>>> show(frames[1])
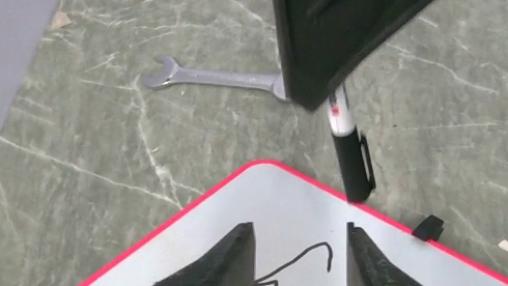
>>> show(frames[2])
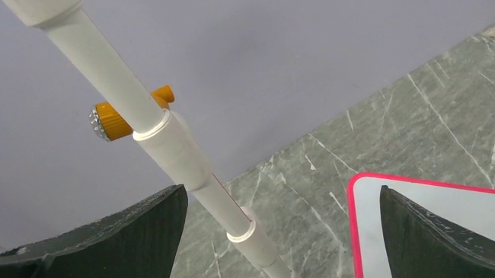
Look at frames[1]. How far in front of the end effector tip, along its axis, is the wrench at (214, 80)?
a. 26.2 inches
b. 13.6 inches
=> b
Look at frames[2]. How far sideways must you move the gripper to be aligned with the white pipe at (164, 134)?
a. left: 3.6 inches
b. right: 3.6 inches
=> a
